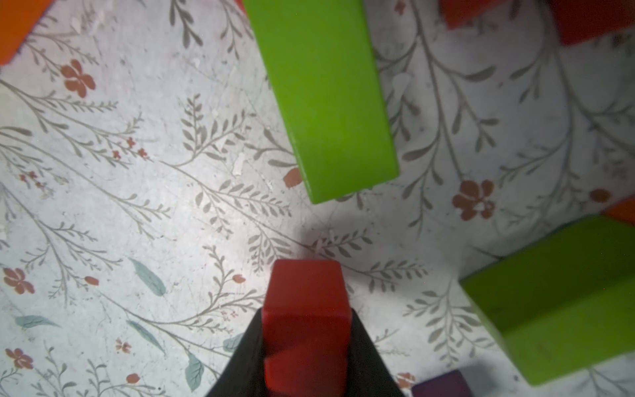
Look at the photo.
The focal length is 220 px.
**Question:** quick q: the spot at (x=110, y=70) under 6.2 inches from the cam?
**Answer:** yes

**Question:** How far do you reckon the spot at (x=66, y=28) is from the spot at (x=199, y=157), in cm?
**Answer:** About 7.0 centimeters.

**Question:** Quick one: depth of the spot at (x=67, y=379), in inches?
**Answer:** Maybe 6.0 inches.

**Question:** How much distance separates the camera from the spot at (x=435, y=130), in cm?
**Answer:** Somewhere near 9.1 centimeters.

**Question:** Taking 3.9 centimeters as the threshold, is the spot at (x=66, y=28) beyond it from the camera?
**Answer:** yes

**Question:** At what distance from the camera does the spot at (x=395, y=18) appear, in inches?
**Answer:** 3.2 inches or so.

